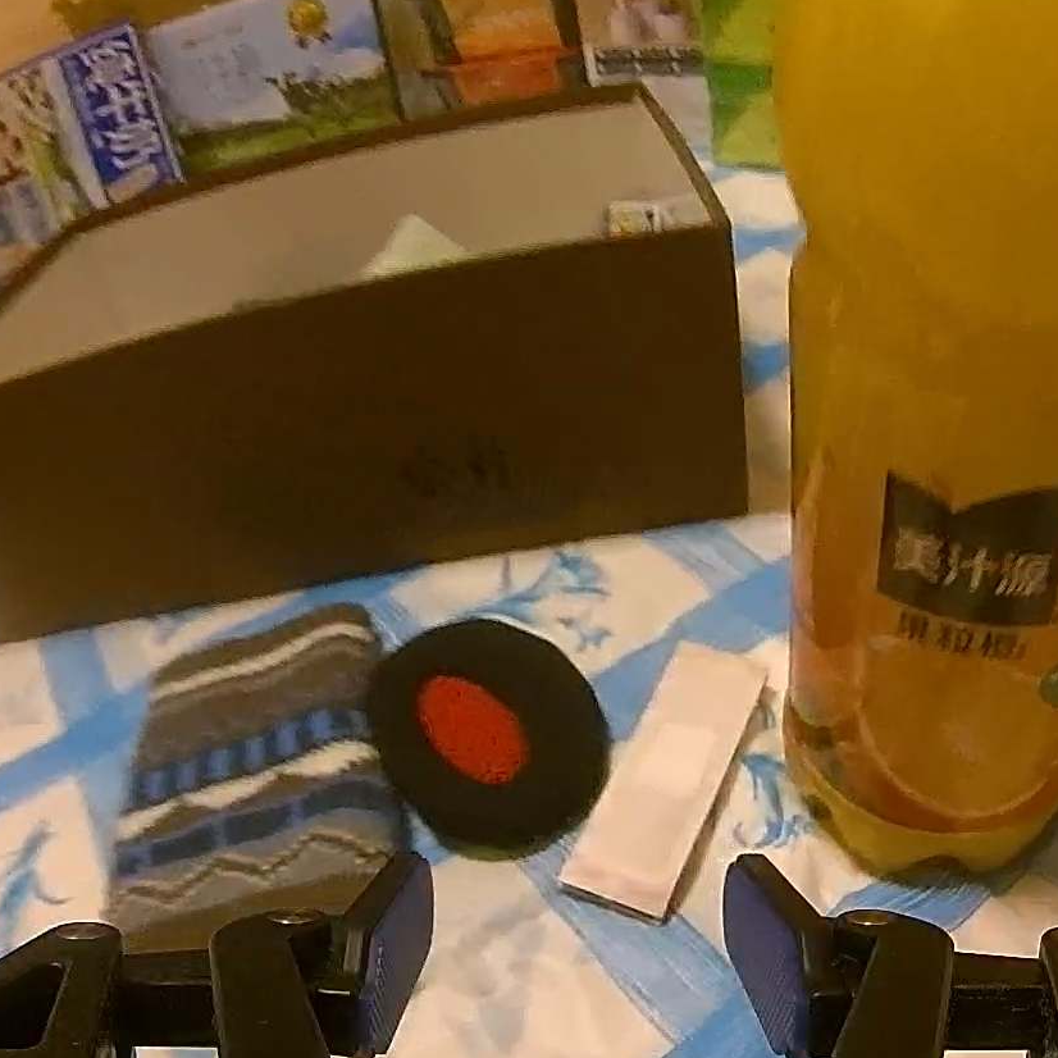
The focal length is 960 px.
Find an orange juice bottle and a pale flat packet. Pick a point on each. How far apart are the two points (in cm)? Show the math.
Orange juice bottle: pixel (992, 337), depth ≈ 13.5 cm
Pale flat packet: pixel (667, 785), depth ≈ 26.5 cm
Offset in the image plane ≈ 9.7 cm
Depth offset = 26.5 - 13.5 = 13.0 cm
Straight-line distance = sqrt(offset in the image plane^2 + depth offset^2) = sqrt(9.7^2 + 13.0^2) = 16.2 cm
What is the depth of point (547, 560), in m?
0.35
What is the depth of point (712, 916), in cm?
24.1
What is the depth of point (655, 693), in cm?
28.5
